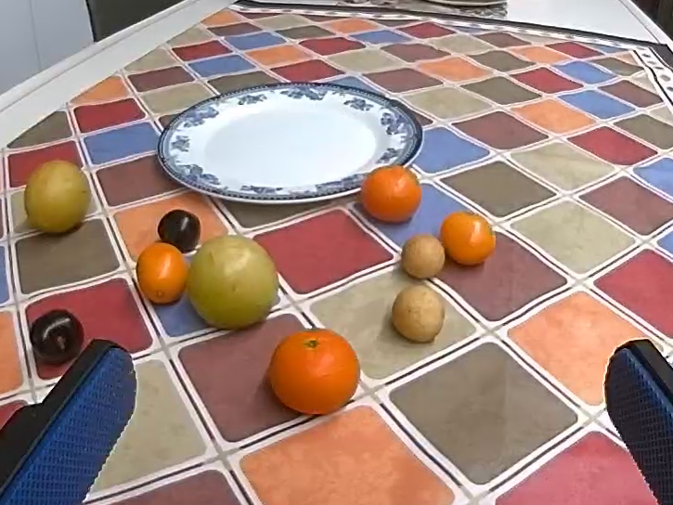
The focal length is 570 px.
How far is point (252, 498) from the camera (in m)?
0.202
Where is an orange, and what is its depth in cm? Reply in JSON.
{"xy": [314, 370], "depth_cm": 23.3}
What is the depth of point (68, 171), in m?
0.347
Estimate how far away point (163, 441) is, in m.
0.223
